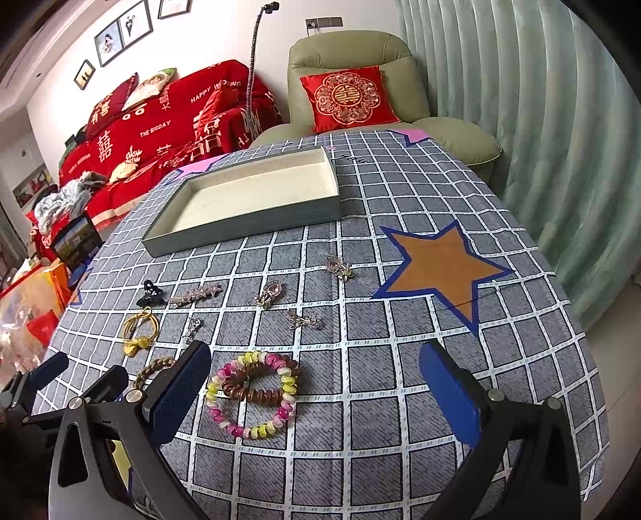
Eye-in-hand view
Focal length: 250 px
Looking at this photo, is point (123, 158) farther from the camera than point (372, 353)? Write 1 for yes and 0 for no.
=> 1
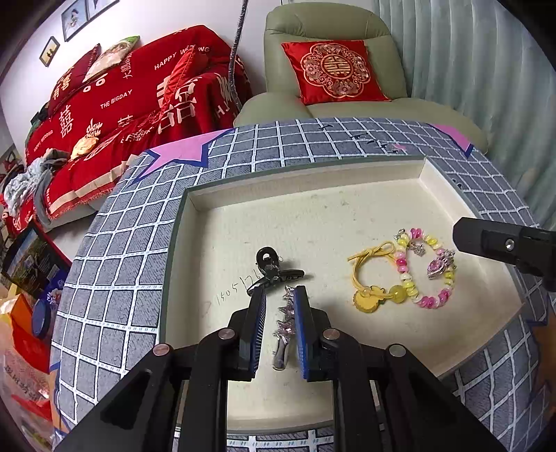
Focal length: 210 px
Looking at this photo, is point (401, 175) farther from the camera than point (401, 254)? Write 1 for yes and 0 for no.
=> 1
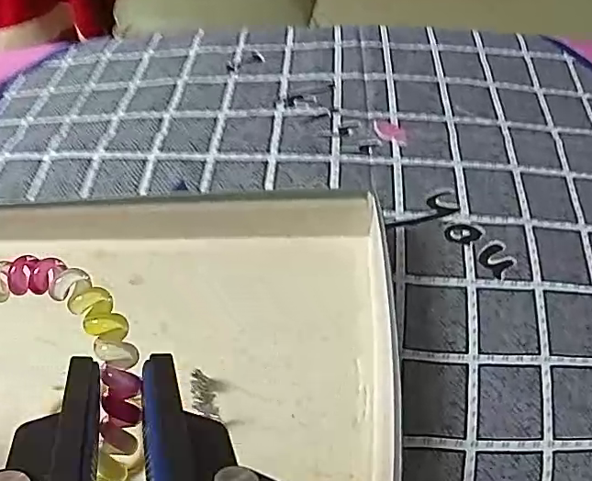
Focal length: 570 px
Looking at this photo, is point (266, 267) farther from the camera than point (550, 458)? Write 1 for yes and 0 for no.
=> 1
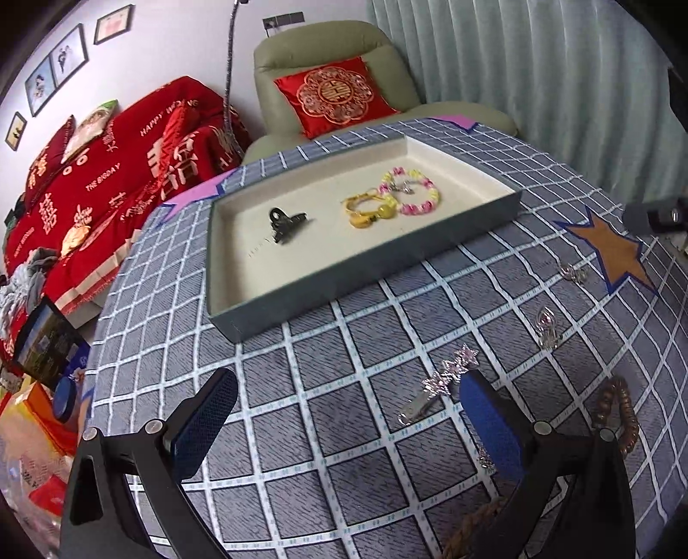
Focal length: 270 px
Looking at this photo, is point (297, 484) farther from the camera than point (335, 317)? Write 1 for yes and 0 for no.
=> 0
